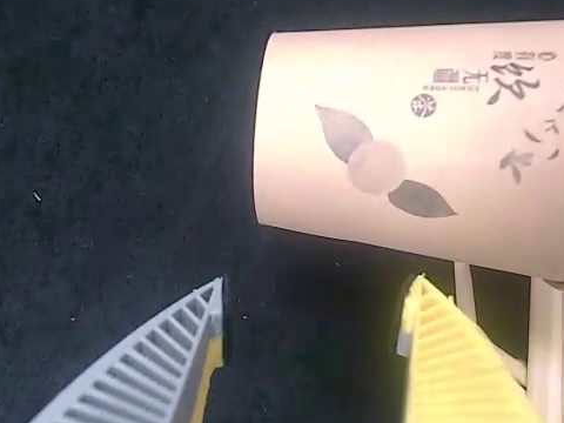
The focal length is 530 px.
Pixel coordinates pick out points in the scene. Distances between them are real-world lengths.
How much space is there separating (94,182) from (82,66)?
0.130 feet

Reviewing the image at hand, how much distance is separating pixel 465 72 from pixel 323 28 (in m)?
0.08

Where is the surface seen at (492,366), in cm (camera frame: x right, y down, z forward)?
(3.9, 2.9, 10.0)

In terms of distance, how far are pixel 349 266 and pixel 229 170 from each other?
0.05 meters

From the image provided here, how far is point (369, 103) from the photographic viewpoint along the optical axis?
0.394 feet

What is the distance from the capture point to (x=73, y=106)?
18.0 cm

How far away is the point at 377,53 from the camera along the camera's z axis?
12.4cm

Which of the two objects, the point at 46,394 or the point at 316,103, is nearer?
the point at 316,103

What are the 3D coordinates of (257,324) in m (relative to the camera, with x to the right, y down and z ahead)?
(-0.008, 0.037, 0.175)

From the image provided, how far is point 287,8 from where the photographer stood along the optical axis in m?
0.18

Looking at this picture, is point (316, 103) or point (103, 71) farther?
point (103, 71)

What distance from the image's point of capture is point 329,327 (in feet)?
0.58

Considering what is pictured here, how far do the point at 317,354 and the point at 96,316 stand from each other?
0.07 metres

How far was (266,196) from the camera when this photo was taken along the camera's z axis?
0.434ft

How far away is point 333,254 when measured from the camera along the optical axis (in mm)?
178

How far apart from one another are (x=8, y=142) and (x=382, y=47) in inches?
4.99

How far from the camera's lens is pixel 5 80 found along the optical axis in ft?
0.59

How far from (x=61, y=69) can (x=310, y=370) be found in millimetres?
130

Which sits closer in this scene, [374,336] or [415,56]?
[415,56]

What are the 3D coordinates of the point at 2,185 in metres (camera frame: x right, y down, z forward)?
(-0.092, -0.009, 0.177)

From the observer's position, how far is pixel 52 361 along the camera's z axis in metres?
0.17
